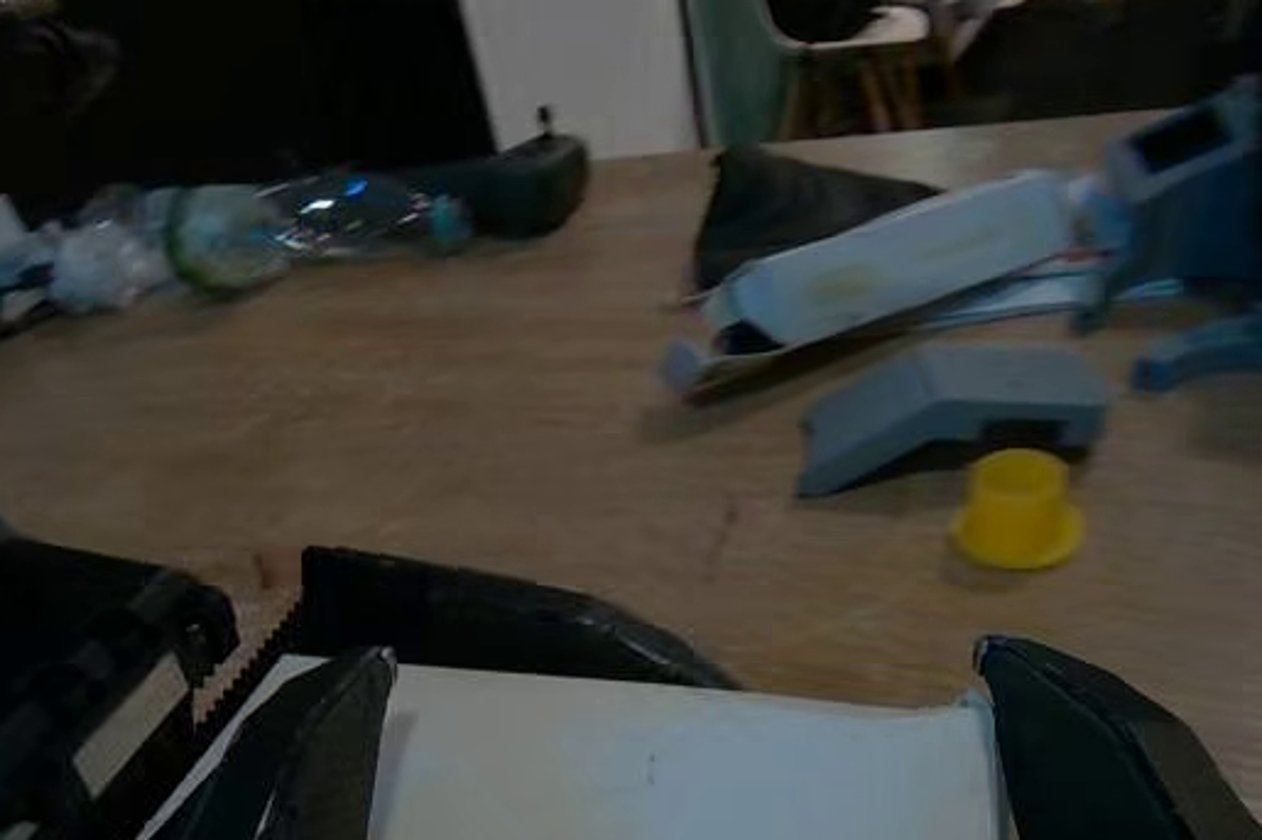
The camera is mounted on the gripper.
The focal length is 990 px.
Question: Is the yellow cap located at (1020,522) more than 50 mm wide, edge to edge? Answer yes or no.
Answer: No.

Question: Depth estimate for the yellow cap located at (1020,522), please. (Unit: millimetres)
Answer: Its depth is about 222 mm.

